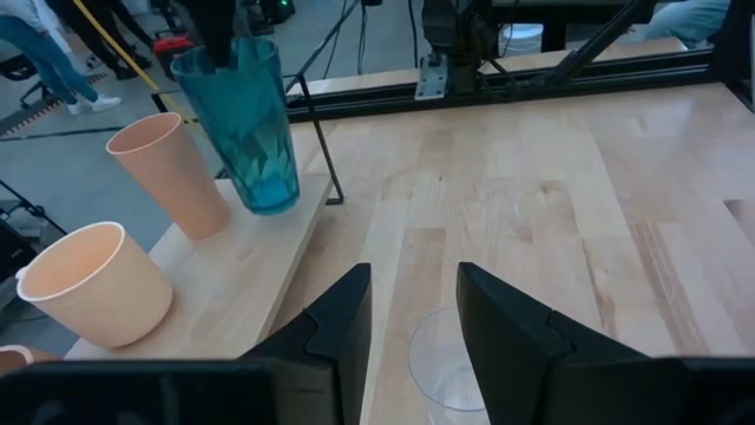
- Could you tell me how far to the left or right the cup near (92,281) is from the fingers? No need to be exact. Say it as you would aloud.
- two hundred thirty-four millimetres to the left
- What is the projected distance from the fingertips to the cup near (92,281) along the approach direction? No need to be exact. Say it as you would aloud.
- one hundred sixty-one millimetres
